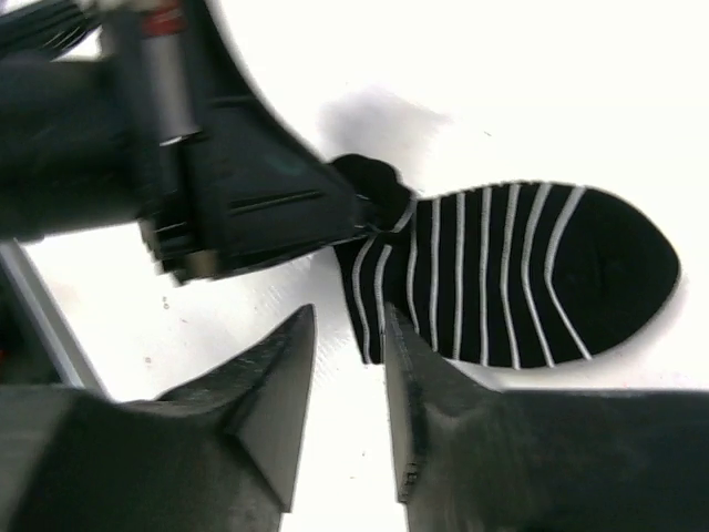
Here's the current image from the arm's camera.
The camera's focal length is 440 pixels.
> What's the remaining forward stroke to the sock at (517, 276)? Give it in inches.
1.4 in
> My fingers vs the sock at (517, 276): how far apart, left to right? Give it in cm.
right 7.2 cm
